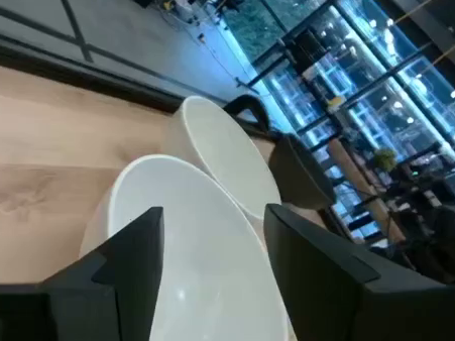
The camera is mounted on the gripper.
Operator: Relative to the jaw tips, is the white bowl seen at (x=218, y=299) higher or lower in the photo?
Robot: lower
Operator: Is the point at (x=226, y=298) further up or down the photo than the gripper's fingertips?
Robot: down
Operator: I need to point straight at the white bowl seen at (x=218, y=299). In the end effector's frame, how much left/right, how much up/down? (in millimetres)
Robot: 16 to the right; 119 down
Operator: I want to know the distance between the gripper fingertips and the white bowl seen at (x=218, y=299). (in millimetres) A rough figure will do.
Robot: 151
